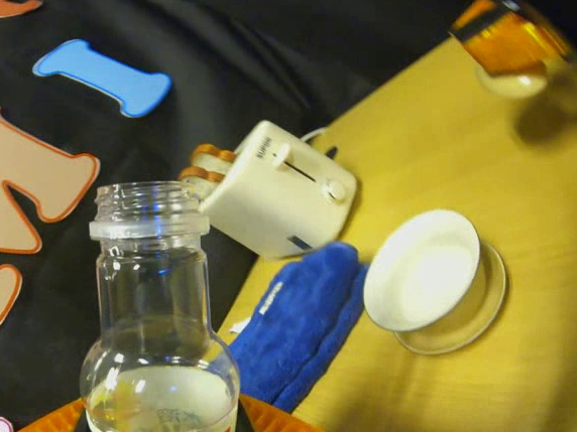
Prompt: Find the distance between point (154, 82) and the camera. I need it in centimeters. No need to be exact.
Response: Roughly 58cm from the viewpoint.

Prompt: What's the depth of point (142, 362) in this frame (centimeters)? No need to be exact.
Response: Roughly 8cm from the viewpoint.

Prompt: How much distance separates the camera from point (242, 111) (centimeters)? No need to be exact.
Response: Around 66cm.

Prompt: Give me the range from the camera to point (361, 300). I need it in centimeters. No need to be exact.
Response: Roughly 30cm.

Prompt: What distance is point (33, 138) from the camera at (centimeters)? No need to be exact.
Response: Somewhere near 40cm.

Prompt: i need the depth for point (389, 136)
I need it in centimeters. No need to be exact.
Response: It's 51cm away.

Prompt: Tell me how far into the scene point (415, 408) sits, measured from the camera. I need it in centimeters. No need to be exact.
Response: Maybe 18cm.

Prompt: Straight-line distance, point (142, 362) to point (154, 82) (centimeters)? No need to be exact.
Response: About 66cm, straight-line.

